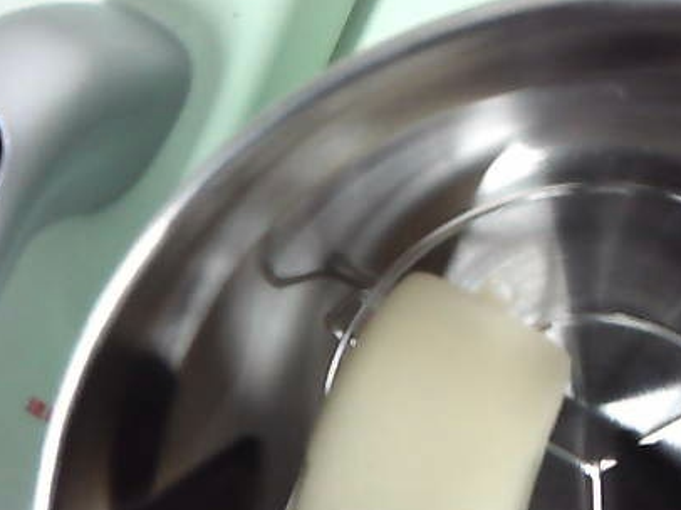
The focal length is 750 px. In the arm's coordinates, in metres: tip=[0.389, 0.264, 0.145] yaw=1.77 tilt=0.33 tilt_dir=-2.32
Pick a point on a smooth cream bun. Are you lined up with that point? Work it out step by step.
Smooth cream bun: at (438, 383)
Spot straight below the gripper: (440, 459)
Error right in the image ≈ 0.002 m
Error up in the image ≈ 0.017 m
Image right, in the arm's axes = (cos(yaw), sin(yaw)) = (cos(1.77), sin(1.77)) = (-0.198, 0.980)
Image up, in the arm's axes = (-sin(yaw), cos(yaw)) = (-0.980, -0.198)
Move = error right * image right + error up * image up = 0.002 * (-0.198, 0.980) + 0.017 * (-0.980, -0.198) = (-0.017, -0.001) m
Target = tip + move = (0.389, 0.264) + (-0.017, -0.001) = (0.372, 0.263) m
Distance to move = sqrt((-0.017)^2 + (-0.001)^2) = 0.017 m
Lined up (within 0.02 m)? 0.017 < 0.02, so yes
